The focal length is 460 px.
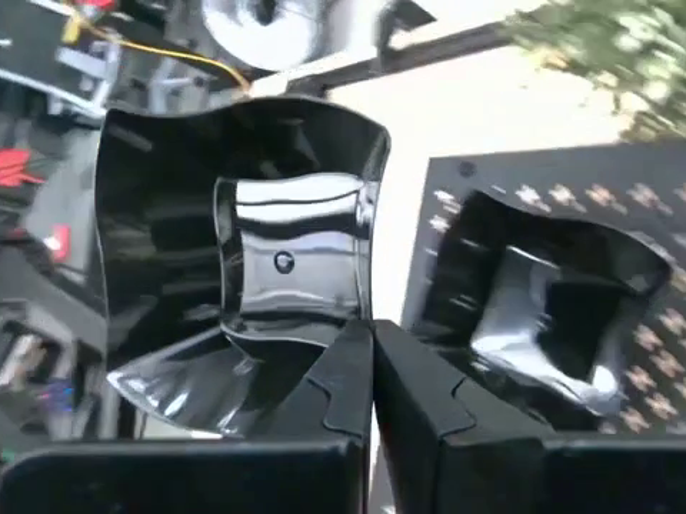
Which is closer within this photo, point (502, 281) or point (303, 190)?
point (303, 190)

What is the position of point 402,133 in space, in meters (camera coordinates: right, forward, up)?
(0.063, 0.497, 0.132)

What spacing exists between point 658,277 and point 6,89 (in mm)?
3834

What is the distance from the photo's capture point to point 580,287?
19.9cm

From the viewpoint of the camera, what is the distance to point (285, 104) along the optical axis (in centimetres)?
12.5

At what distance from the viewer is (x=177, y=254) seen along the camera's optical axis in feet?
0.471

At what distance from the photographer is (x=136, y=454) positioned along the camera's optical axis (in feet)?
0.114

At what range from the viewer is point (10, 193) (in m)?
1.167

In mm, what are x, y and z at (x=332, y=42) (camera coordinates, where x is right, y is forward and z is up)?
(-45, 1880, 872)

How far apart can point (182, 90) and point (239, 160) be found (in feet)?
10.044

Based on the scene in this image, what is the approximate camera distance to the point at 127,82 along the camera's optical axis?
293.4 centimetres

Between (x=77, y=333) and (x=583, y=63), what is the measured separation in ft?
1.909

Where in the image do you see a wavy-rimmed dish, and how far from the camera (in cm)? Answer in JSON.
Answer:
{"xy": [549, 321], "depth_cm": 20.8}

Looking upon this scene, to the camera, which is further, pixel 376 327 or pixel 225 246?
pixel 225 246

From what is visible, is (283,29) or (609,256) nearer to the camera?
(609,256)

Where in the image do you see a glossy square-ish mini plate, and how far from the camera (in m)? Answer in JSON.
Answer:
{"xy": [240, 271], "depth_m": 0.142}

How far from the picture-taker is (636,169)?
18.9 centimetres

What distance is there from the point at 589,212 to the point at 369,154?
5.01 inches

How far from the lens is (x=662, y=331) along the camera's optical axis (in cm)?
17.6
